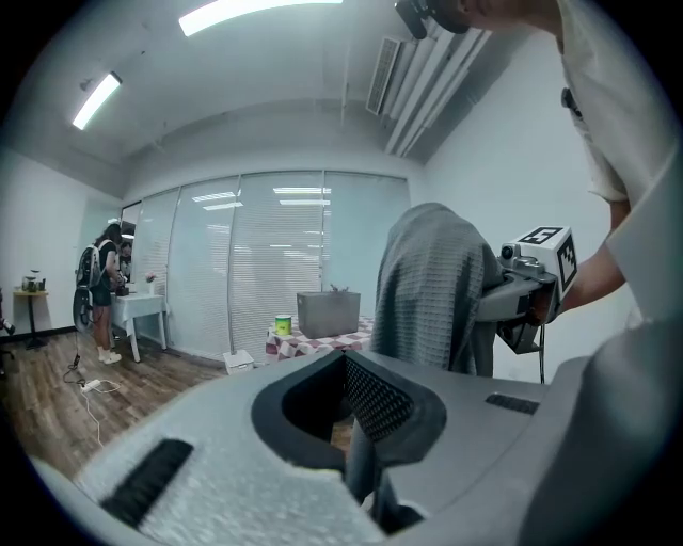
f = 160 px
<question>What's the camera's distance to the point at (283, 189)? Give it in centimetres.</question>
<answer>approximately 176.3 centimetres</answer>
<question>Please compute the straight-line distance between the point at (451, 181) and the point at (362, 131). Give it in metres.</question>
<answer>approximately 1.415 metres</answer>
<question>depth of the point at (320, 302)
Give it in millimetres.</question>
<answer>approximately 855 millimetres</answer>
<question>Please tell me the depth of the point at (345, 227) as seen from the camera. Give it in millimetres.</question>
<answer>approximately 1797 millimetres</answer>
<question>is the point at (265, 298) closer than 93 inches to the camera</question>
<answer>yes</answer>
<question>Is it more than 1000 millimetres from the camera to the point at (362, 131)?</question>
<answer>yes</answer>
